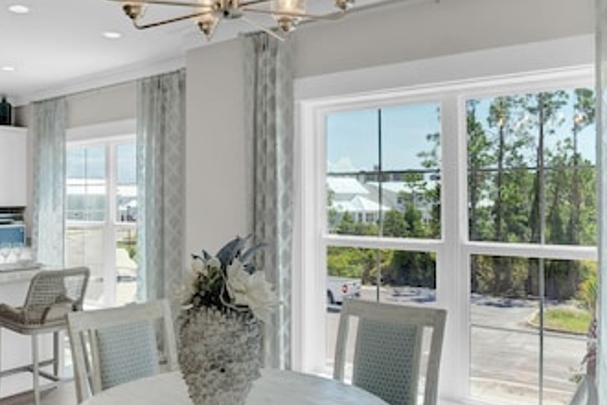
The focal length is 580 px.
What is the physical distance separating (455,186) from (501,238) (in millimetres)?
375

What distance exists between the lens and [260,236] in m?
3.81

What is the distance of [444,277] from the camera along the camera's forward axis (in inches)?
137

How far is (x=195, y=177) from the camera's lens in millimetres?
4251

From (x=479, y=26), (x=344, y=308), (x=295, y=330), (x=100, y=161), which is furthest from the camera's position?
(x=100, y=161)

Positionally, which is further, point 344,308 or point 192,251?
point 192,251

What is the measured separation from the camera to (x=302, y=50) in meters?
3.76

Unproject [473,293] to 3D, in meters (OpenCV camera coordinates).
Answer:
(0.94, 0.52, 3.43)

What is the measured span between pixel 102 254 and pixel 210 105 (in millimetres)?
2390

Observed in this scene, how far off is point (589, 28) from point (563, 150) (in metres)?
0.61

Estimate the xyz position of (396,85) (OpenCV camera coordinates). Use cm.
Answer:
(51, -66, 341)

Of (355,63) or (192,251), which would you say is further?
(192,251)

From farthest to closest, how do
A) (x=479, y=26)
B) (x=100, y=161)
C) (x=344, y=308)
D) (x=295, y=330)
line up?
(x=100, y=161) > (x=295, y=330) > (x=479, y=26) > (x=344, y=308)

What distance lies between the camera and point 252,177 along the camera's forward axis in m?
3.86

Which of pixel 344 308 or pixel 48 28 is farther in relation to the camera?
pixel 48 28

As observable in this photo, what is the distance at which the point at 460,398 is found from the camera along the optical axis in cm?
345

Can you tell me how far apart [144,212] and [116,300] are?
1.23 metres

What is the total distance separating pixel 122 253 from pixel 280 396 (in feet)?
12.8

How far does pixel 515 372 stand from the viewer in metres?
3.36

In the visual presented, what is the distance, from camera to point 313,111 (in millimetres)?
3867

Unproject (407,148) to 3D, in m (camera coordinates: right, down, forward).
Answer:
(0.61, -0.32, 3.63)

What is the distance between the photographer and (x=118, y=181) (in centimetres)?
560

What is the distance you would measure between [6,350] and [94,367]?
2.28 meters
